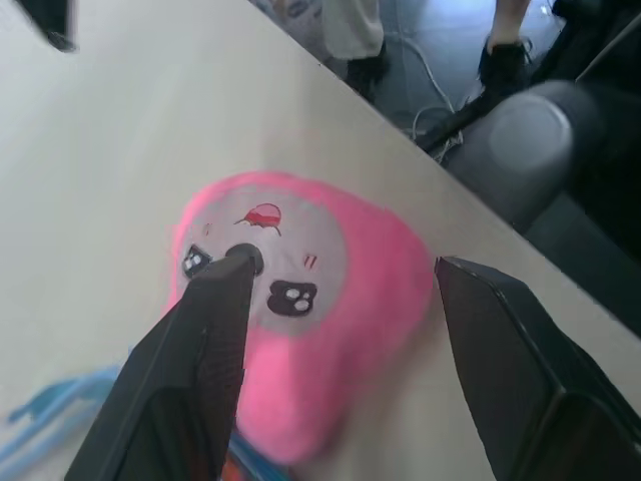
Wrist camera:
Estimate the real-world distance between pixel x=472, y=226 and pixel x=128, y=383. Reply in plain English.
Taking depth into account, pixel x=472, y=226 and pixel x=128, y=383 are 14.7 cm apart.

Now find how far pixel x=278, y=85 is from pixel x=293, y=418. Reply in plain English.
Between pixel x=293, y=418 and pixel x=278, y=85, the distance is 20.4 cm.

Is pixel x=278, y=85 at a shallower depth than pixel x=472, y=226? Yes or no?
no

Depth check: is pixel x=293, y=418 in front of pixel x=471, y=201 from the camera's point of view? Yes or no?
yes

